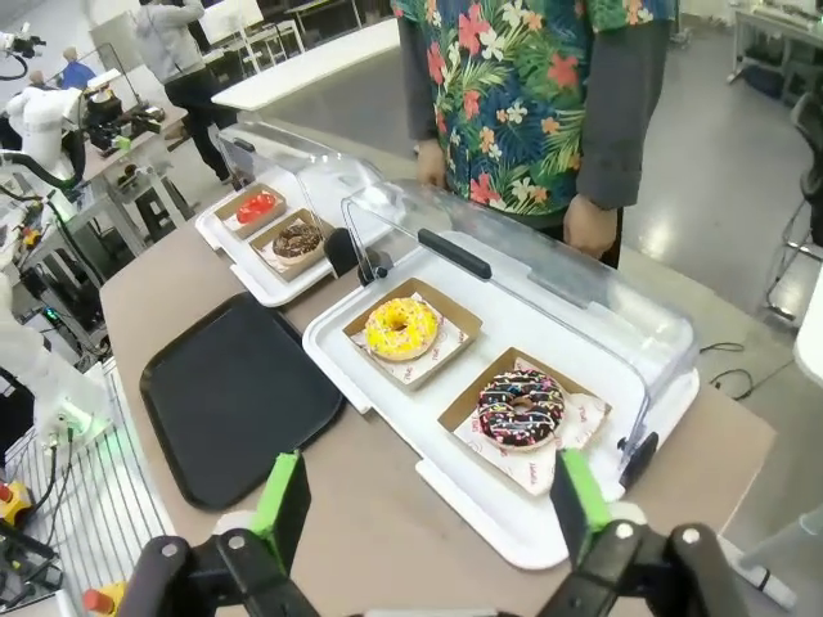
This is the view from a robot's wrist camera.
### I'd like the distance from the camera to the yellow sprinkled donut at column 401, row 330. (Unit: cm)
Roughly 58.1 cm

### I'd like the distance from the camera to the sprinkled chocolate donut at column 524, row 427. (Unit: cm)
Roughly 44.4 cm

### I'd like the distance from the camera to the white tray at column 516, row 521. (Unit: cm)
Roughly 40.7 cm

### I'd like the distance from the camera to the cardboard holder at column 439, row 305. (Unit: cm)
Roughly 59.8 cm

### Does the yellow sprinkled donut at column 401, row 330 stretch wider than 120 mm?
No

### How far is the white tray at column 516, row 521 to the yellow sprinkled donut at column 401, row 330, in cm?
Roughly 27.1 cm

